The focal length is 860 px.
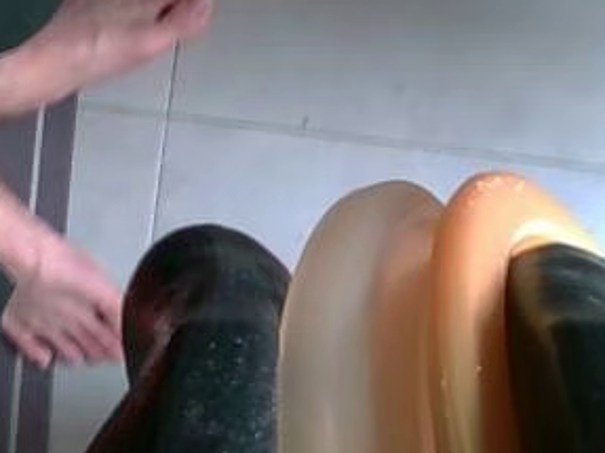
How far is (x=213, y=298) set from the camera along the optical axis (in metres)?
0.08

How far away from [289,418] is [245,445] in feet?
0.04

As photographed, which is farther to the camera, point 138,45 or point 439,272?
point 138,45

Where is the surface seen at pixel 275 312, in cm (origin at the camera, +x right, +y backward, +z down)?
(-0.2, -8.2, 0.8)

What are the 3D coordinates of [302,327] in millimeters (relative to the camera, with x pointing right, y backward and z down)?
(0, -82, 10)

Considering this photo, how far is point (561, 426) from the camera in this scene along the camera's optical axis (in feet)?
0.21

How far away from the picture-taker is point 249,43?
68.7cm

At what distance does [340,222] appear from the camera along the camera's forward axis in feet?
0.32

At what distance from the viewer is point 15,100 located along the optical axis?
628mm

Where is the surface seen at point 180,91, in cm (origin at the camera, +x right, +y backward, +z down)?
(-9.7, -69.3, -10.8)

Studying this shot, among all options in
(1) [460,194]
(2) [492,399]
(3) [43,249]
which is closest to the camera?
(2) [492,399]

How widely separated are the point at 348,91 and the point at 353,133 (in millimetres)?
34

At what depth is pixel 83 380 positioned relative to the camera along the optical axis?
0.69 metres

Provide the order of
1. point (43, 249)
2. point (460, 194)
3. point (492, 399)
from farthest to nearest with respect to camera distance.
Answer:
point (43, 249), point (460, 194), point (492, 399)

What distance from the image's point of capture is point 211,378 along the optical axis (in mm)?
68

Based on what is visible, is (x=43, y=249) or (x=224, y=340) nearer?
(x=224, y=340)

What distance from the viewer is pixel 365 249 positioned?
0.298 ft

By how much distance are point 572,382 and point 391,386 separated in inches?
0.66

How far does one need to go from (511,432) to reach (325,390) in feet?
0.05

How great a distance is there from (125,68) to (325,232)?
600 mm

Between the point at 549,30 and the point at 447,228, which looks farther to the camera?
the point at 549,30

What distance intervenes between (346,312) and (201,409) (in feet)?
0.07

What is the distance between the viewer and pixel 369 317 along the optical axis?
0.267ft
